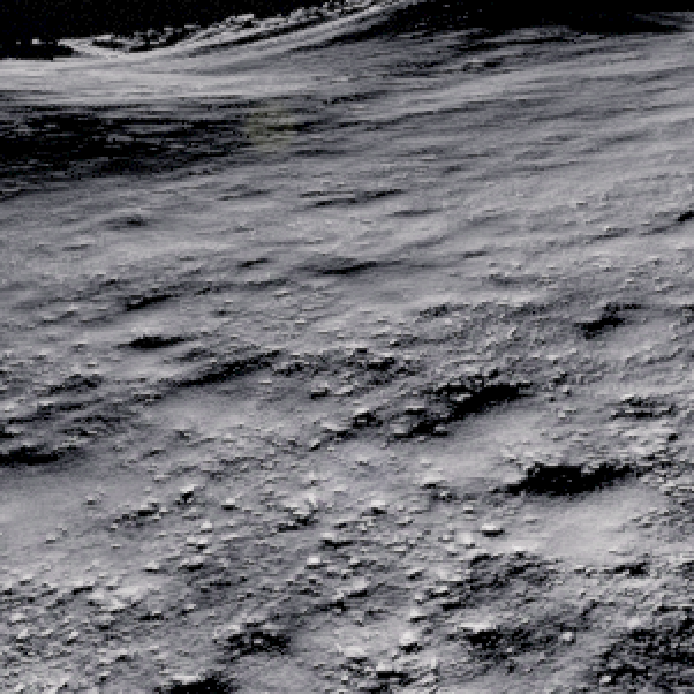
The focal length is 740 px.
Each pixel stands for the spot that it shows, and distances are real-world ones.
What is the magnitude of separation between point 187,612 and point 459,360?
287 cm

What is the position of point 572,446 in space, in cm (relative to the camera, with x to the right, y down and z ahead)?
(135, 57, 462)

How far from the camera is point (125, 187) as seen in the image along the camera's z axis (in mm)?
12607

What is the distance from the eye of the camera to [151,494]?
4.74 meters

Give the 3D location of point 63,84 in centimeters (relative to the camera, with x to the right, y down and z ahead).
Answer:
(-972, -905, 2402)

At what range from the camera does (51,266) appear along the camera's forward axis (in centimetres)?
924

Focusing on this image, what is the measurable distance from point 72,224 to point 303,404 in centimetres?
697

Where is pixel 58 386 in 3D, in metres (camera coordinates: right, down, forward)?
(-2.51, 0.32, 6.34)

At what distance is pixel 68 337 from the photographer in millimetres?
7246

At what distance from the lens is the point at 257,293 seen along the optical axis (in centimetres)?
772

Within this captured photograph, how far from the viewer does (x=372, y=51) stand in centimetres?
2561

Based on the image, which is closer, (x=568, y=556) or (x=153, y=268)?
(x=568, y=556)

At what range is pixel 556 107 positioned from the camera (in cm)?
1447

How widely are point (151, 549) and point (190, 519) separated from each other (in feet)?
0.96

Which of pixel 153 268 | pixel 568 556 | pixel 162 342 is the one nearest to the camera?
pixel 568 556

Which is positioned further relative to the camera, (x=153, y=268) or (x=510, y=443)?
(x=153, y=268)

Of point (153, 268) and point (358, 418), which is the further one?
point (153, 268)

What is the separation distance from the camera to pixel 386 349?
242 inches

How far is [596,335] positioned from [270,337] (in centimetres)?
275

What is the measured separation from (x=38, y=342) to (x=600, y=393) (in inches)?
206

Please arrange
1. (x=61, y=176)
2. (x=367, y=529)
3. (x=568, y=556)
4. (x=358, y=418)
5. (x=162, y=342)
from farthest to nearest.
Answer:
(x=61, y=176), (x=162, y=342), (x=358, y=418), (x=367, y=529), (x=568, y=556)

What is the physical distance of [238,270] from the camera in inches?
330

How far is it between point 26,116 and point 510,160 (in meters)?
13.0
